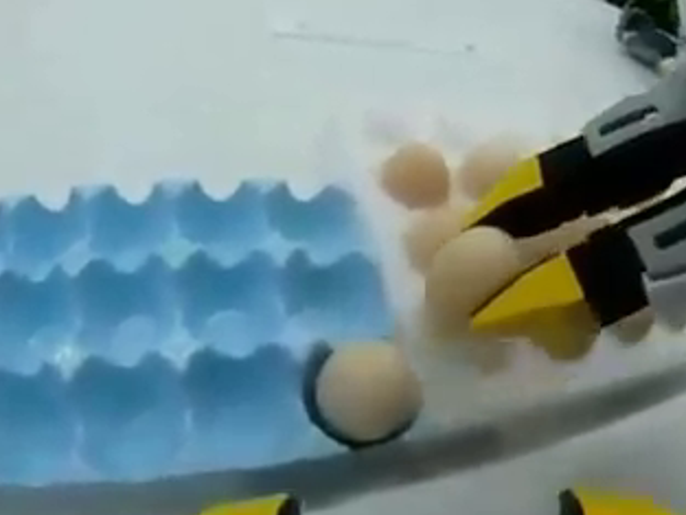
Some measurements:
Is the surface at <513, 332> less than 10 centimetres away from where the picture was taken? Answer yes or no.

no

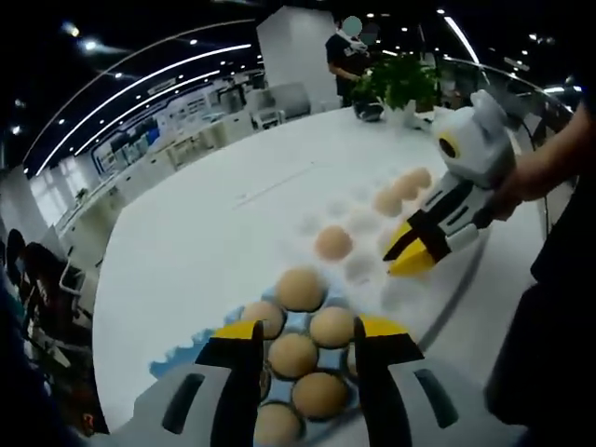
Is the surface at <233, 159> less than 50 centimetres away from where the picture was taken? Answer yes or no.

no

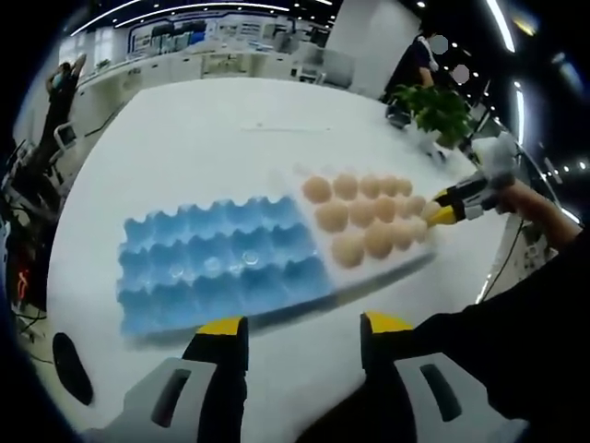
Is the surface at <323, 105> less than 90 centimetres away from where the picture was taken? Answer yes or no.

yes

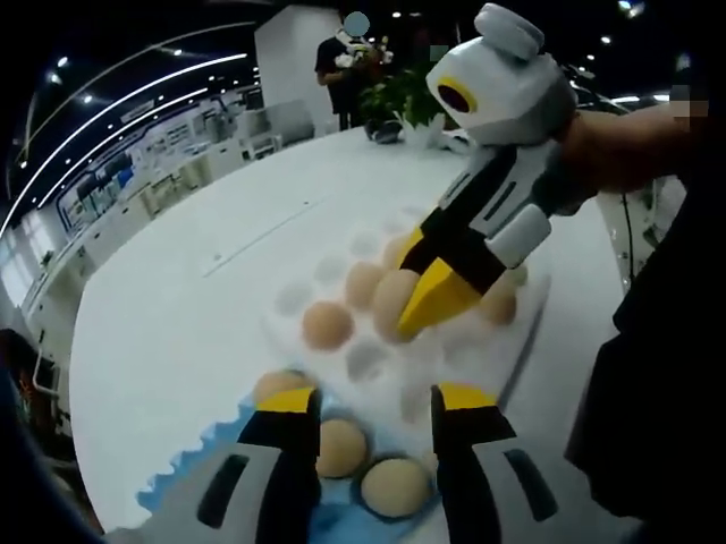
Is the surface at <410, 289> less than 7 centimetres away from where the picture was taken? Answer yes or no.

no

